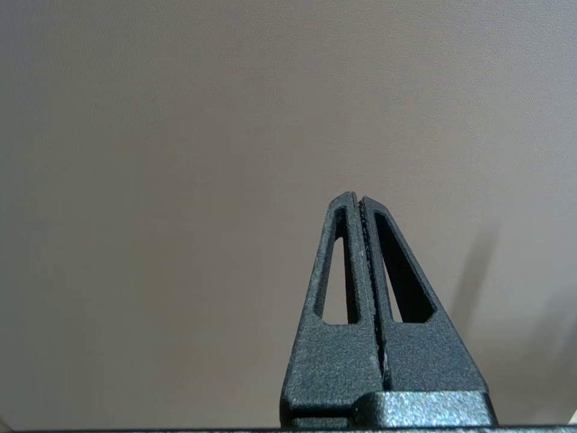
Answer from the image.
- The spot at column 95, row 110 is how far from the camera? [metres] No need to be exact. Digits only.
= 0.37
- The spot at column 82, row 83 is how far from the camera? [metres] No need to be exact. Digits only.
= 0.36
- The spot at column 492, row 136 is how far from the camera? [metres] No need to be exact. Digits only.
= 0.35
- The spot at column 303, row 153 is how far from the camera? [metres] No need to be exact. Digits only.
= 0.37
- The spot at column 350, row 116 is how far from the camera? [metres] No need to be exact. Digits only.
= 0.35
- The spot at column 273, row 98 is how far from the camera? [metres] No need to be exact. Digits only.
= 0.35
